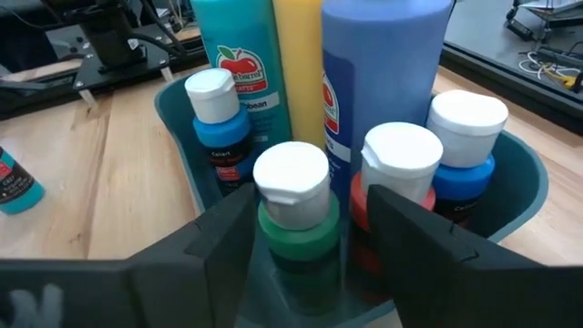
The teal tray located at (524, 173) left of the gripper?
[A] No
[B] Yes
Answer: [A] No
